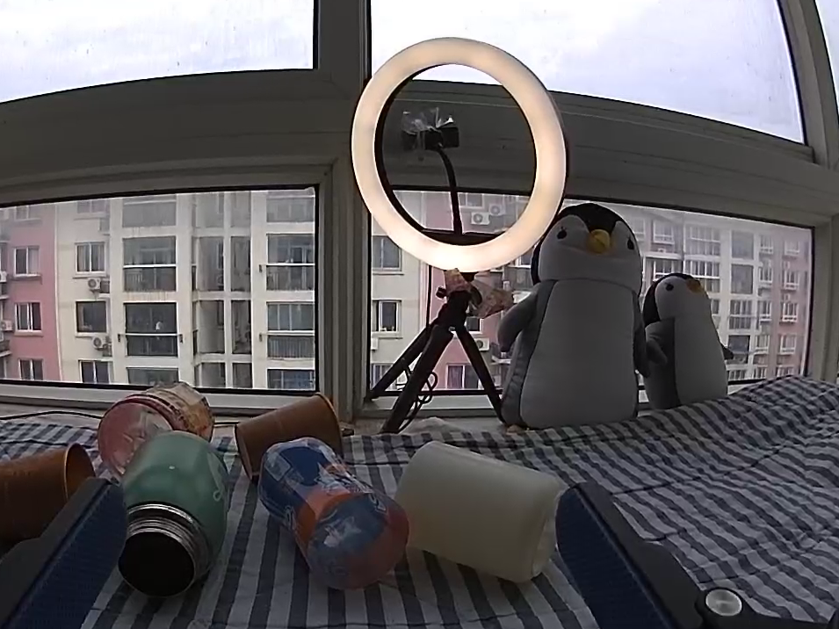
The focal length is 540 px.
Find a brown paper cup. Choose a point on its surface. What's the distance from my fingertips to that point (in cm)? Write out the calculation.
Where the fingertips would meet: at (344, 480), depth ≈ 12.9 cm
Brown paper cup: at (309, 416), depth ≈ 48.1 cm
Forward = object depth - fingertip depth = 48.1 - 12.9 = 35.2 cm
Right of the fingertips ≈ -2.8 cm
Down from the fingertips ≈ 4.0 cm
Total distance = √(forward² + right² + down²) = √(35.2² + (-2.8)² + 4.0²) = 35.5 cm
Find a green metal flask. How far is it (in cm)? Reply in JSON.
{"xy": [172, 483], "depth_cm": 30.6}
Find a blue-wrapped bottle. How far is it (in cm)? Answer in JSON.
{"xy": [348, 531], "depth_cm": 29.8}
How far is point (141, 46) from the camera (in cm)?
66.8
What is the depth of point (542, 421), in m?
0.617
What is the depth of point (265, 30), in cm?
66.7
